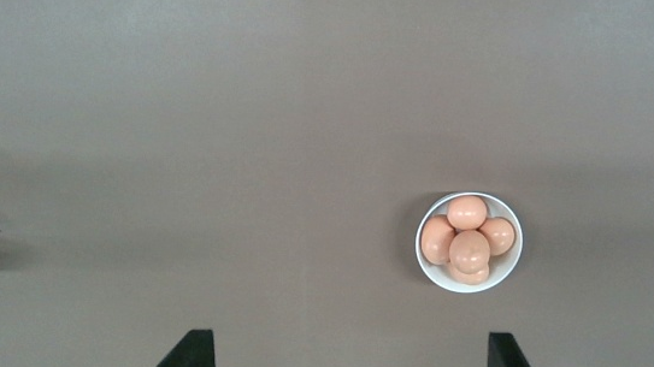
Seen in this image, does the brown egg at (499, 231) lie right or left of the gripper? right
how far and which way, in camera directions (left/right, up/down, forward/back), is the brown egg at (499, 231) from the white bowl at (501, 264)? 0.3 in left, 1.6 in up, 0.8 in back
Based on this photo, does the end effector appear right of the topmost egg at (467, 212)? no
